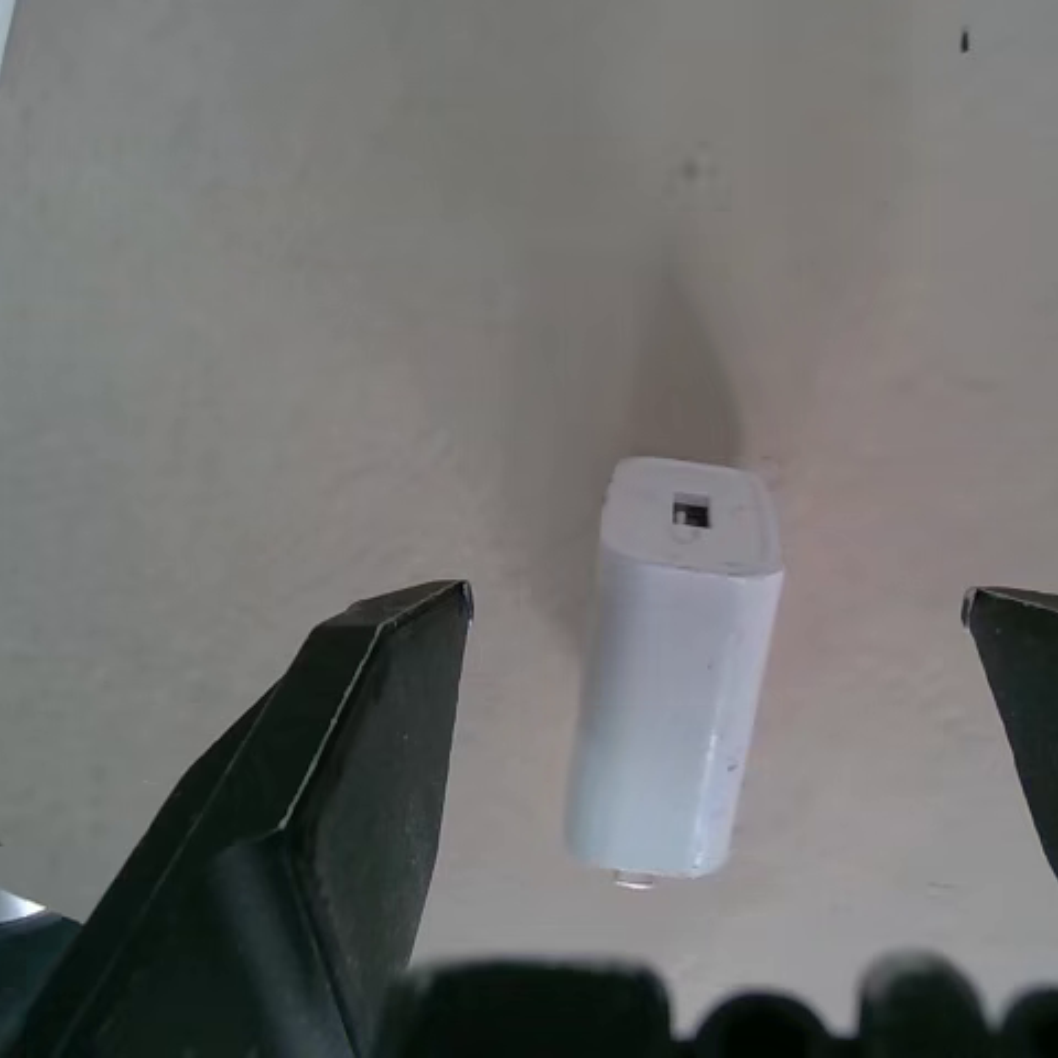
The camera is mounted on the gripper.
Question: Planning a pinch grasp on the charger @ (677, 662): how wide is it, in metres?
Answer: It measures about 0.02 metres.

